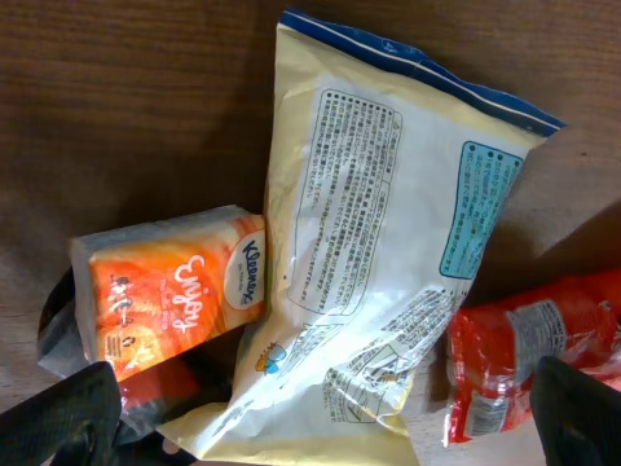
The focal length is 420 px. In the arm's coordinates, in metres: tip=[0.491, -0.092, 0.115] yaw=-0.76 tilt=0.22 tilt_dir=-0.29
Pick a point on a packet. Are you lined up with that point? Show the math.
Packet: at (593, 319)
Where the gripper would land: (287, 248)
Gap right in the image ≈ 0.166 m
Gap up in the image ≈ -0.055 m
Image right, in the arm's axes = (cos(yaw), sin(yaw)) = (cos(-0.76), sin(-0.76)) = (0.725, -0.689)
Image up, in the arm's axes = (-sin(yaw), cos(yaw)) = (0.689, 0.725)
Move = gap right · image right + gap up · image up = 0.166 · (0.725, -0.689) + (-0.055) · (0.689, 0.725) = (0.082, -0.154) m
Target = tip + move = (0.491, -0.092) + (0.082, -0.154) = (0.573, -0.246) m
Length of the move = √(0.082² + (-0.154)²) = 0.174 m
Lined up (within 0.02 m)? 0.174 ≥ 0.02, so no
